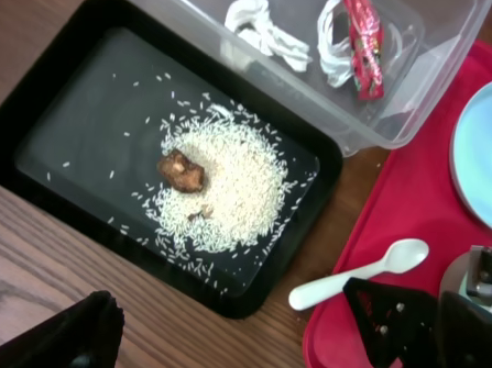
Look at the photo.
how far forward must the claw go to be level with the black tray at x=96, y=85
26.8 centimetres
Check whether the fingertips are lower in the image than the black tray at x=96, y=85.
Yes
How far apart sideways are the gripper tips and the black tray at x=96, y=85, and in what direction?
Left by 17.1 centimetres
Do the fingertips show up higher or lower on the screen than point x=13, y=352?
Higher
